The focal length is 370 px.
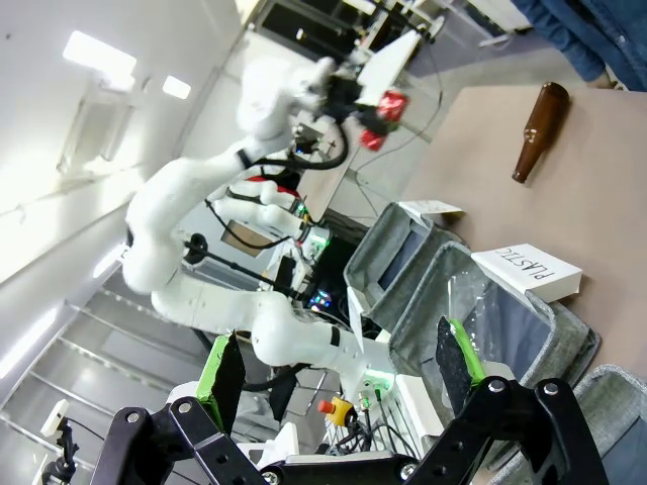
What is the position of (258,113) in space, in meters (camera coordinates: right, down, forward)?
(-0.129, -0.269, 0.692)

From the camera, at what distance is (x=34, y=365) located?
2677 millimetres

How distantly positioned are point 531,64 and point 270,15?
4.383m

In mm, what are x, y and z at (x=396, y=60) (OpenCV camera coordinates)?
(390, -1003, 1759)

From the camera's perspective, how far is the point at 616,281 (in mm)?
342

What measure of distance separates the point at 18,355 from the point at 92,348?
958 millimetres

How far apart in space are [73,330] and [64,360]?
1.448 feet

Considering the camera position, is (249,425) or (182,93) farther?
(182,93)

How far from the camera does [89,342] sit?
3371 millimetres

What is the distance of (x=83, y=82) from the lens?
2260 mm

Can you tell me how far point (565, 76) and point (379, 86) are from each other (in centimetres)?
114.4

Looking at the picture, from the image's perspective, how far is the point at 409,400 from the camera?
48.5 cm

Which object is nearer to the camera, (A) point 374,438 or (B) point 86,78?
(A) point 374,438

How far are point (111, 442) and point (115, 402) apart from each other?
12.523 feet

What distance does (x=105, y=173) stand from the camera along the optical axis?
3.296 metres

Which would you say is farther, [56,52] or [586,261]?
[56,52]

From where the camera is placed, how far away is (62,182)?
8.349 ft

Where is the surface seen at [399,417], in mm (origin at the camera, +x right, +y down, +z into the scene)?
(185, 408, 817)

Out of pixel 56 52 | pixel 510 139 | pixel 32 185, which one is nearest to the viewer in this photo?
pixel 510 139

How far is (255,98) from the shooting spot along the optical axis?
0.695 metres

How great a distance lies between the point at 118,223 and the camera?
13.601 ft

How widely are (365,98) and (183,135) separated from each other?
3962 millimetres

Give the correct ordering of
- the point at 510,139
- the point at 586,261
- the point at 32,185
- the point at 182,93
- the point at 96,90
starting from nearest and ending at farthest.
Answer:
the point at 586,261 < the point at 510,139 < the point at 32,185 < the point at 96,90 < the point at 182,93
